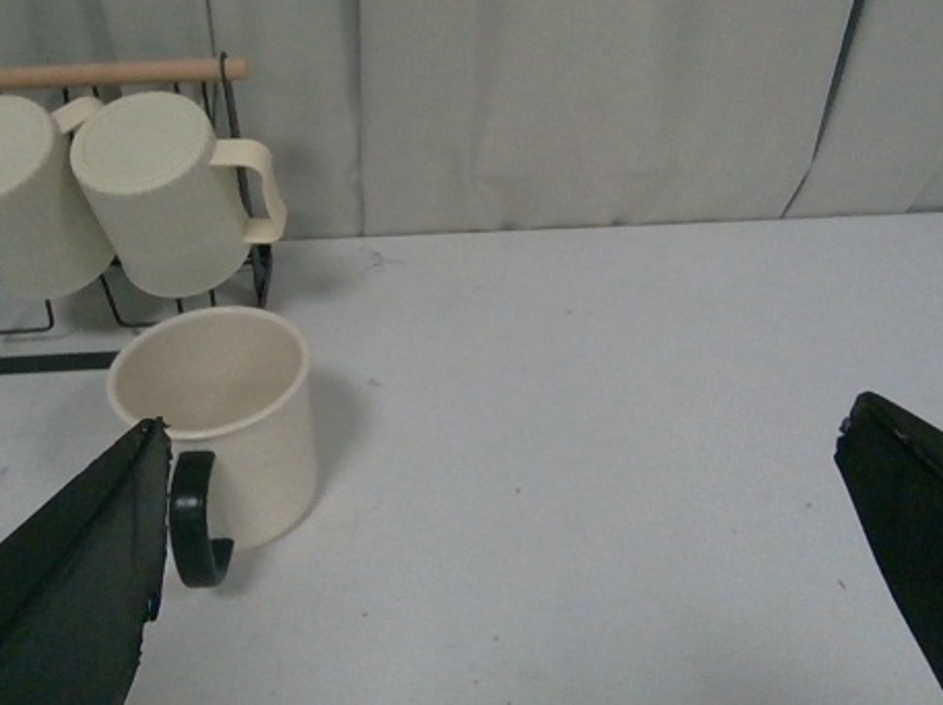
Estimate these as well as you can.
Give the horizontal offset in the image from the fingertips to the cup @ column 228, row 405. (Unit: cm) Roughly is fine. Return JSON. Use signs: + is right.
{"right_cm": -11}
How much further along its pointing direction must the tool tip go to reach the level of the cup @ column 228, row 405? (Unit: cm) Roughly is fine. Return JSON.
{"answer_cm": 27}
